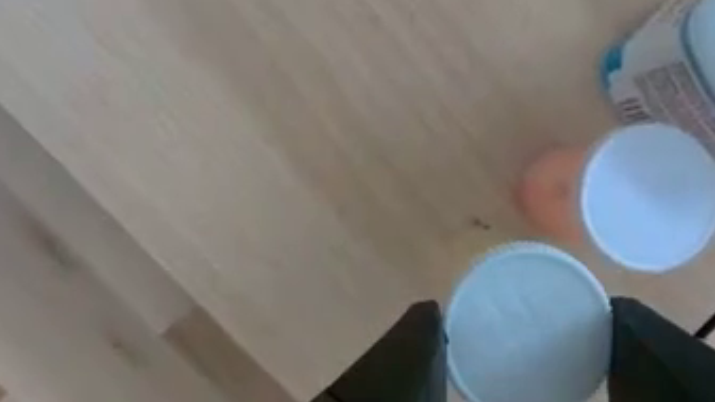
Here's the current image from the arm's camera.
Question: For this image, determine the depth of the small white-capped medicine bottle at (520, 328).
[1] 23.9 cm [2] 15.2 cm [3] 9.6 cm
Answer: [3] 9.6 cm

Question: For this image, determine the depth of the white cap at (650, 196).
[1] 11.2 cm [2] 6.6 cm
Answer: [1] 11.2 cm

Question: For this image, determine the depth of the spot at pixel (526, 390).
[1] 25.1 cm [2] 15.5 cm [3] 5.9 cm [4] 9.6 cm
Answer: [4] 9.6 cm

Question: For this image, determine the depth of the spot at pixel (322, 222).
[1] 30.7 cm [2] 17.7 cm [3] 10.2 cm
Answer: [2] 17.7 cm

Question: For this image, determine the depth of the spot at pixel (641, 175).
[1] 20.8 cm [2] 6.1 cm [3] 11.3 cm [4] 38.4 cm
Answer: [3] 11.3 cm

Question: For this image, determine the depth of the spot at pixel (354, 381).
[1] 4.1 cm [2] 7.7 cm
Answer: [2] 7.7 cm

